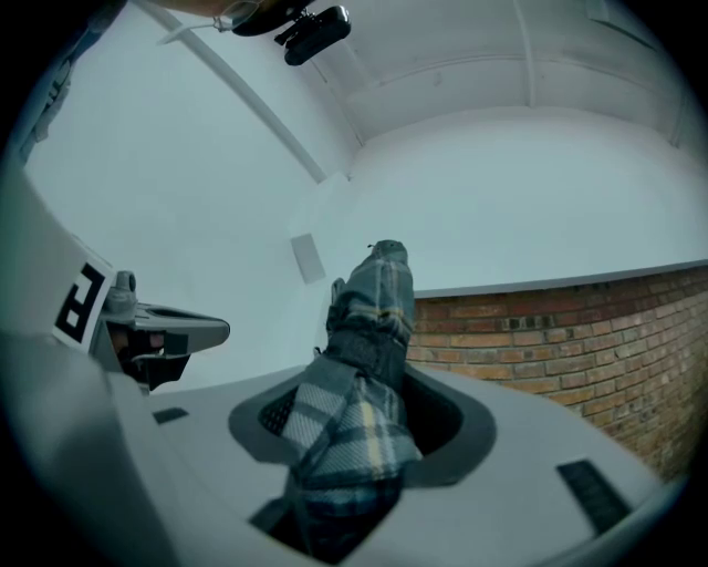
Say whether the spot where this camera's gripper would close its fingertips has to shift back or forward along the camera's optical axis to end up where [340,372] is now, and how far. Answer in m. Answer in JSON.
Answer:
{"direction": "back", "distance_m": 0.033}

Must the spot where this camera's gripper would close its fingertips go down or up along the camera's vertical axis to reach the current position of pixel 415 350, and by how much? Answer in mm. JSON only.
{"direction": "down", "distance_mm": 226}

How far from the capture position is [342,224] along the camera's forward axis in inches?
35.40

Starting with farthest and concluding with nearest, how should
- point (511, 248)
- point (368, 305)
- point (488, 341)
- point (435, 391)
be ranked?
point (488, 341), point (511, 248), point (368, 305), point (435, 391)

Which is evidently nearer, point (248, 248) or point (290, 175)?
point (248, 248)

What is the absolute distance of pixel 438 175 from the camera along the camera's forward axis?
2.522 ft

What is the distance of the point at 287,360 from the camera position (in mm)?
660

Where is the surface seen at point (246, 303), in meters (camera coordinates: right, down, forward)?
(-0.435, 0.082, 0.561)

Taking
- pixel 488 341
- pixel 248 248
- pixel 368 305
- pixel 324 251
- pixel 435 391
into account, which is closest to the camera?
pixel 435 391

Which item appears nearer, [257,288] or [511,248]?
[511,248]

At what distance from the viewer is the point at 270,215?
67.7cm

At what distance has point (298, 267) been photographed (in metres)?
0.806

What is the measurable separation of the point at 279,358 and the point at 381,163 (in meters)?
1.385

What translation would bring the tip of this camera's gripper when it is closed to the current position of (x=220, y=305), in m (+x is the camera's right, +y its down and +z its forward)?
(-0.475, 0.025, 0.369)

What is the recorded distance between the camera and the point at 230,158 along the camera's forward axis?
0.492 m

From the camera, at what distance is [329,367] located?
0.077m

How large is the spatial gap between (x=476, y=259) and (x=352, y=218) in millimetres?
674

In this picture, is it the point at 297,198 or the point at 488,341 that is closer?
the point at 488,341

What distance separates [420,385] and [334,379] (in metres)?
0.043

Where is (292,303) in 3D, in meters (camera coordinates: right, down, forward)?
(-0.322, 0.102, 0.757)

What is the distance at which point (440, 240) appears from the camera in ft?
2.021

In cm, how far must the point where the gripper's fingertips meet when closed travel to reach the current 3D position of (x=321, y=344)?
64.5

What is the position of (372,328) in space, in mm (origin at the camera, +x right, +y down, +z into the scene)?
(6, 24, 87)

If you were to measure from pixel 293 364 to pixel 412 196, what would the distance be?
97.2 cm

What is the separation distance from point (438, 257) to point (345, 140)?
135.9cm

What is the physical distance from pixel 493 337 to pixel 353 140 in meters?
1.841

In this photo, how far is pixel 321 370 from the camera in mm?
76
